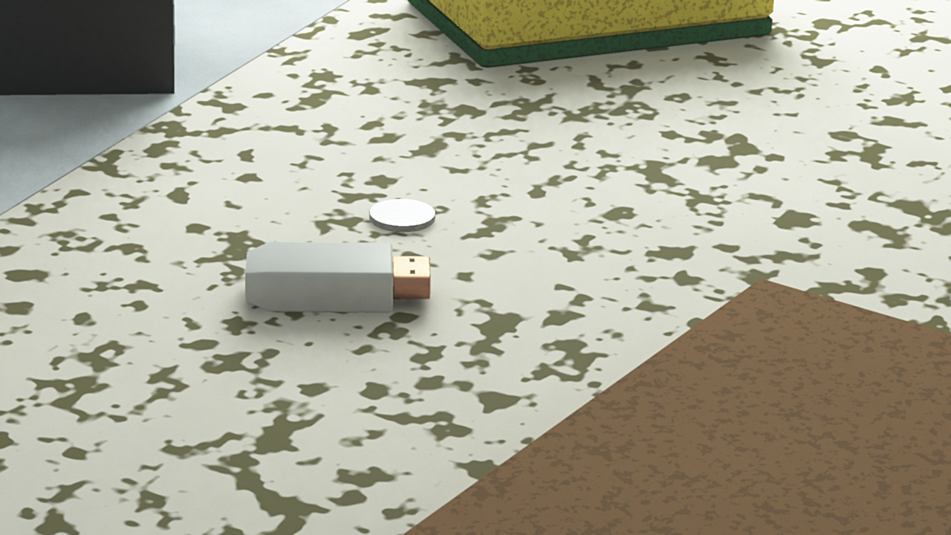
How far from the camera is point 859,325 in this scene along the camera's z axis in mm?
664

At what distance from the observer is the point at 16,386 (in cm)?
66.8

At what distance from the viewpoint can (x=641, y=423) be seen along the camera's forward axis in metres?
0.614

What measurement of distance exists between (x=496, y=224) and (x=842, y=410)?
16.9 centimetres

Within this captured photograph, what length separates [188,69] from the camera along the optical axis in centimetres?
86.8

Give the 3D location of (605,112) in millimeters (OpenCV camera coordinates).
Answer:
(41, -48, 846)

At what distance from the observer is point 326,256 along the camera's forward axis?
715 mm

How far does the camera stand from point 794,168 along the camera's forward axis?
810 millimetres

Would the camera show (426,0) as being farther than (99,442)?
Yes

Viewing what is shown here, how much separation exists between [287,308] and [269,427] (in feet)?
0.206

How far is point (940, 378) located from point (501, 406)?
0.107 meters

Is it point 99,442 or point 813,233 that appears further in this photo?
point 813,233

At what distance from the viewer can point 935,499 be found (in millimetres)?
587

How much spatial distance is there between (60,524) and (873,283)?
0.245 metres

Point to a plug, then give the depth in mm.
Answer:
[333, 277], 706 mm

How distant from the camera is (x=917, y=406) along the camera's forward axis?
62.6 centimetres

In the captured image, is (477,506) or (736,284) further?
(736,284)

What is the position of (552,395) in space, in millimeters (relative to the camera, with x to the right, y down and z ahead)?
(19, 32, 672)
